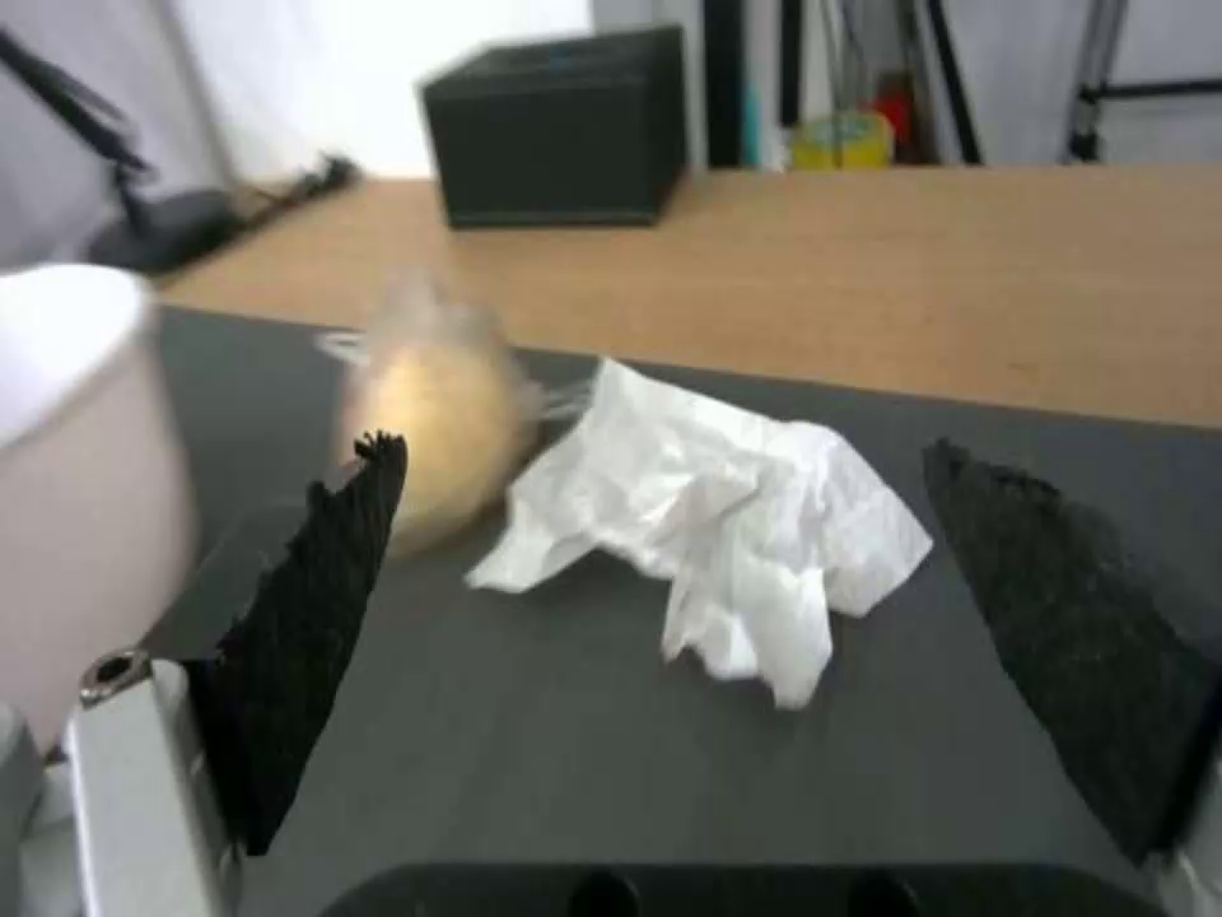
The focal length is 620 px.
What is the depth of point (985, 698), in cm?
19.4
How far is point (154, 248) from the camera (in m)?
0.59
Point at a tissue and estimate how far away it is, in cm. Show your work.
Position in the image: (770, 526)
Opposite edges: (535, 462), (882, 597)
Apparent span = √((882 - 535)² + (597 - 462)²) = 372 px
Actual span ≈ 14.4 cm
Distance from the camera = focal length · actual span / apparent span = 620 · 14.4 / 372 = 24.0 cm
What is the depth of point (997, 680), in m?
0.20
